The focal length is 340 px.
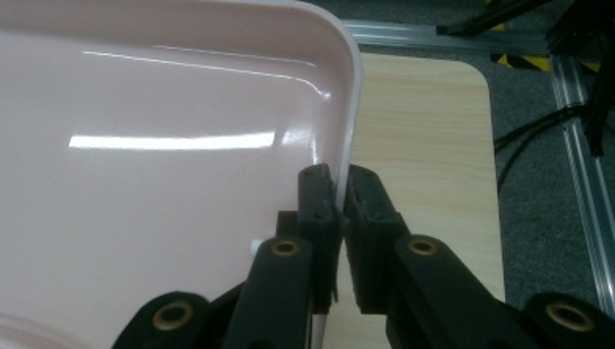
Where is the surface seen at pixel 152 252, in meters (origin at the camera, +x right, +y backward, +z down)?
(-0.075, -0.163, 0.038)

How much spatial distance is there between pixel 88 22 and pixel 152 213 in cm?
10.5

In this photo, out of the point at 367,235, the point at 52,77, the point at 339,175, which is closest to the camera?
the point at 367,235

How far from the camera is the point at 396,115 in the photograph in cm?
26.6

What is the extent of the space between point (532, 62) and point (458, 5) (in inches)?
11.55

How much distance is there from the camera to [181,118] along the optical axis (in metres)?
0.17

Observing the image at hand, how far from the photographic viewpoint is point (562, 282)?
0.79 m

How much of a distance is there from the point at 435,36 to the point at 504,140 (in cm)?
38.4

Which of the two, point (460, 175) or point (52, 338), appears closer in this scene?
point (52, 338)

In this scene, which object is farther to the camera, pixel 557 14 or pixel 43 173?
pixel 557 14

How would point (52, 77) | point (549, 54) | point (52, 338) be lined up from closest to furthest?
point (52, 338) → point (52, 77) → point (549, 54)

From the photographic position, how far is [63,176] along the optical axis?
6.98 inches

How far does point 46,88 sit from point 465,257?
0.27m

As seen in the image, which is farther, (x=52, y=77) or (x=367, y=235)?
(x=52, y=77)

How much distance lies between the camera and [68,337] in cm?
16.1

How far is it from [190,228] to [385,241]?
0.381 ft

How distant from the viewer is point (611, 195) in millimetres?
861

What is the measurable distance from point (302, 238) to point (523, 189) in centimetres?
97.1

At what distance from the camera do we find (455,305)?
0.06m

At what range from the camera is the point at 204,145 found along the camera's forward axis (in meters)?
0.17

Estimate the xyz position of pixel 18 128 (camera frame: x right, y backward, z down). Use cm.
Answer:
(-15.9, -18.3, -2.5)

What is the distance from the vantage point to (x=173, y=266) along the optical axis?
16.1 cm

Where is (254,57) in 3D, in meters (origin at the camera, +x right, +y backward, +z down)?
(-0.027, -0.171, -0.059)
